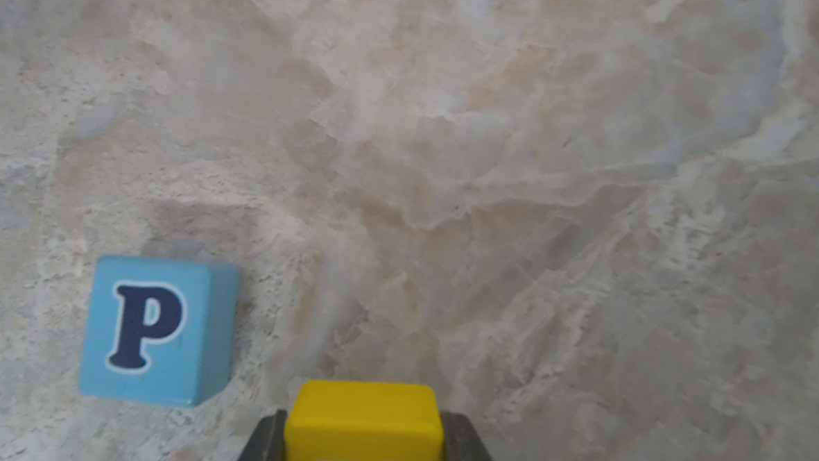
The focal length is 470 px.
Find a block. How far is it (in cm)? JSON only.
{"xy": [158, 340], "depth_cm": 10.7}
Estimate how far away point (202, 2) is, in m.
0.142
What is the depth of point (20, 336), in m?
0.131
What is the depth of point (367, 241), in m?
0.125
